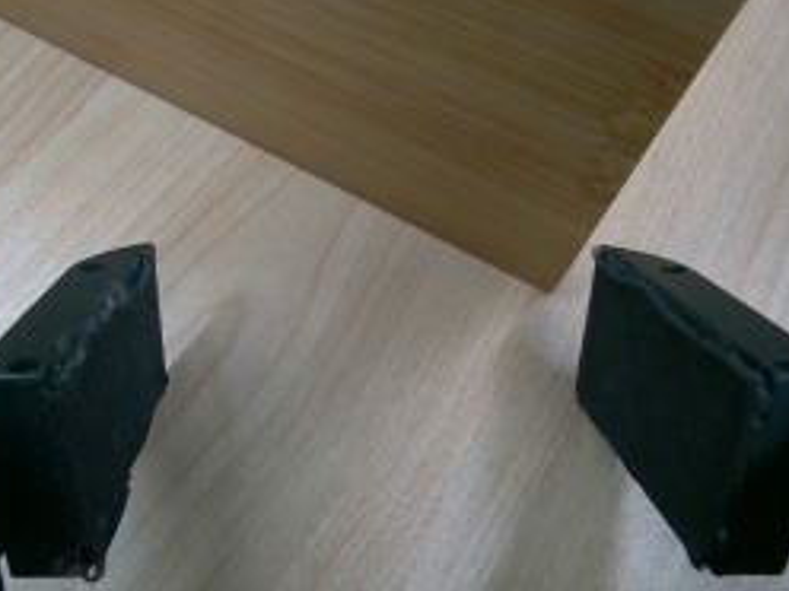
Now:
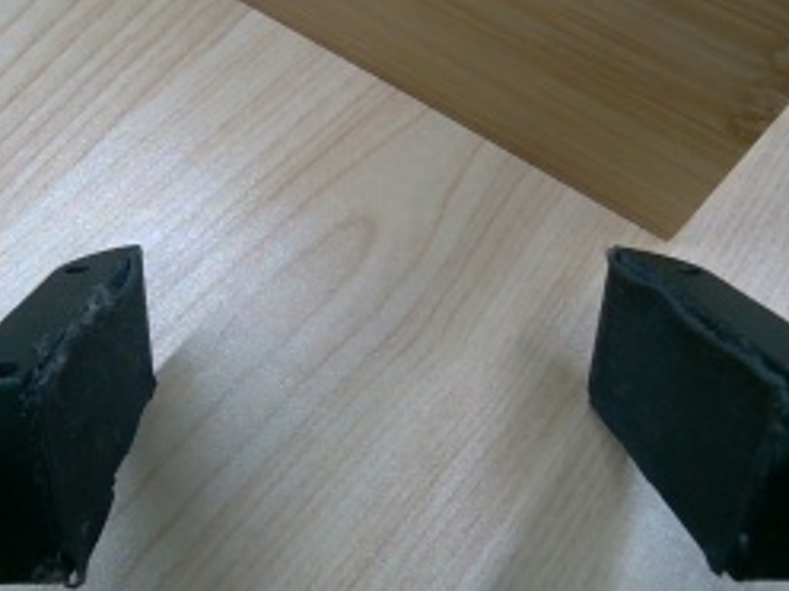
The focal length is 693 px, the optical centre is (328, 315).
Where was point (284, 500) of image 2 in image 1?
out of view
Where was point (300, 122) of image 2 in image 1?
[164, 197]
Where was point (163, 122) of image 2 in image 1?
[18, 209]
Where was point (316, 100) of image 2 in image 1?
[180, 170]
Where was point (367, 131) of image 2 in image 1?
[234, 201]
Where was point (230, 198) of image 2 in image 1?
hidden
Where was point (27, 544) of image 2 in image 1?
on the gripper
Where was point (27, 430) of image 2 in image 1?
on the gripper
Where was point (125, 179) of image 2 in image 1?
out of view
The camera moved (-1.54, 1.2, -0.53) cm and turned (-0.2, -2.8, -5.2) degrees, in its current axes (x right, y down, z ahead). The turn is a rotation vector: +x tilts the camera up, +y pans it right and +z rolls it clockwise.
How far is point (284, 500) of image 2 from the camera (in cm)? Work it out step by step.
Match in image 1: out of view, so can't triangulate
Estimated depth ≈ 9.7 cm
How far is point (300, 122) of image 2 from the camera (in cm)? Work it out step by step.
Match in image 1: (164, 197)
Lens distortion: small
Corrected for the turn = (164, 197) rotated by (0.2, 2.8, 5.2) degrees = (211, 183)
Parallax in x = 211 - 300 = -89 px
Pixels from centre = 211 - 328 = -117 px
Depth = (focal length × move right - pixels from centre × move ahead) / parallax = (693 × (-1.54) - (-117) × (-0.53)) / (-89) = (-1067.22 - 62.01) / (-89) = -1129.23 / (-89) = 12.7 cm
